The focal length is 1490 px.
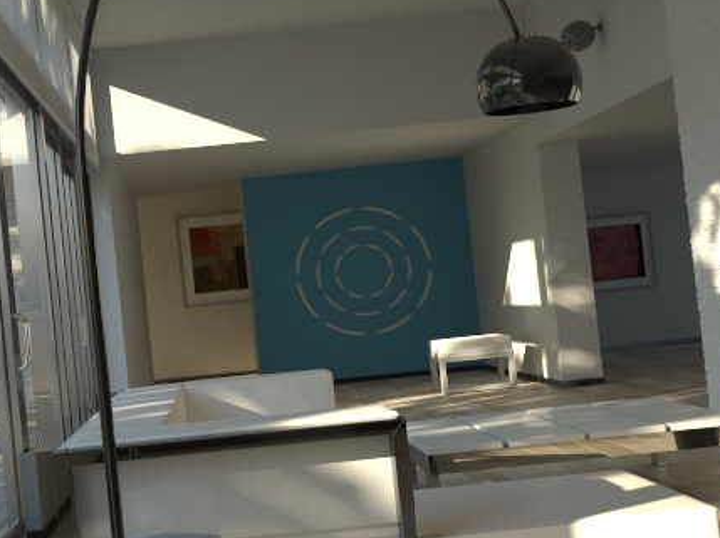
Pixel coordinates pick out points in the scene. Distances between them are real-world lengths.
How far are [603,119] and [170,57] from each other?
3443 millimetres

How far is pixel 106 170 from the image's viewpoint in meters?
11.7

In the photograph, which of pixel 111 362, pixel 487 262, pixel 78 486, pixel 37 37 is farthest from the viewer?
pixel 487 262

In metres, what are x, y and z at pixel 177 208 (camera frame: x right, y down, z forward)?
(-2.35, -0.78, 18.96)

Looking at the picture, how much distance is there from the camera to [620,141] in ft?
41.8

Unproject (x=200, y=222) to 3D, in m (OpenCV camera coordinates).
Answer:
(-2.05, -0.60, 18.99)

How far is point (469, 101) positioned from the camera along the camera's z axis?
12.0 meters

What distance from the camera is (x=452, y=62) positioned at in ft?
39.3

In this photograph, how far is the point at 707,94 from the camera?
7.56 m

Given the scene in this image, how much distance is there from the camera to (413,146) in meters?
13.8

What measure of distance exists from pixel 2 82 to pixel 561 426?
2.90 meters

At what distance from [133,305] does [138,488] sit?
10.4 meters

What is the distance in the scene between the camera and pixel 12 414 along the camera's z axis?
5845 mm

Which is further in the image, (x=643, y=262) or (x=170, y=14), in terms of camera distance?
(x=643, y=262)

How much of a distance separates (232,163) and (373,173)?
2.28 meters

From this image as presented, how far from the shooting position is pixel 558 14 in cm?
1096

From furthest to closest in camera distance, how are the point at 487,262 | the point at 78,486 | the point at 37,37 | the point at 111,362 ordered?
the point at 487,262, the point at 111,362, the point at 37,37, the point at 78,486

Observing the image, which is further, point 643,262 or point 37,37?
point 643,262

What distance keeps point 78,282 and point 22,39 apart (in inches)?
183

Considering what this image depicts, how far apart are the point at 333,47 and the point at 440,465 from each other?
22.0 feet

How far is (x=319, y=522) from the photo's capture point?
3.32 m

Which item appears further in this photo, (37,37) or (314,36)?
(314,36)

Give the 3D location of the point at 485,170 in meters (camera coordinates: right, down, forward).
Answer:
(1.18, -0.94, 14.26)
